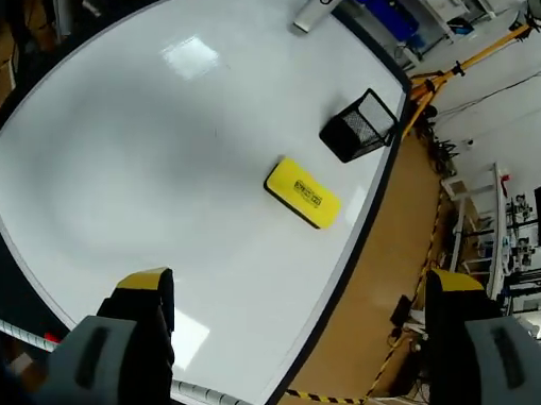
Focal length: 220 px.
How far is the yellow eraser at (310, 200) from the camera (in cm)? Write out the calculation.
True size ≈ 11.3 cm
Endpoints: (273, 169), (334, 220)
Size in the image = √((334 - 273)² + (220 - 169)²) = 80 px
Distance = focal length · true size / size in the image = 220 · 11.3 / 80 = 31.1 cm
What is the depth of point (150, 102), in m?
0.247
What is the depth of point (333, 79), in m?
0.443
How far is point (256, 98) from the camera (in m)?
0.335
